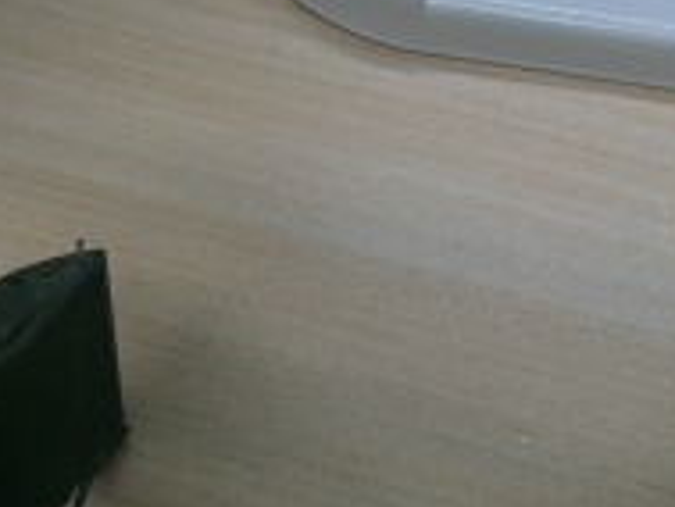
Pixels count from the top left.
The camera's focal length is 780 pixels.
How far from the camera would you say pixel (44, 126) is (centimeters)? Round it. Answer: Roughly 12 cm from the viewpoint.
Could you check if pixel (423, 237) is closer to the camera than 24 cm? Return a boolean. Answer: True
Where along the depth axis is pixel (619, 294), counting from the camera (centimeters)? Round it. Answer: It's 10 cm away.
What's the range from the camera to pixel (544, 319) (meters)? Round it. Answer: 0.10 m.
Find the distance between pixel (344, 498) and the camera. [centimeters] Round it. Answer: I'd estimate 10 cm.
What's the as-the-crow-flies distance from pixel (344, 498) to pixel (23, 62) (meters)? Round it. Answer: It's about 0.09 m.
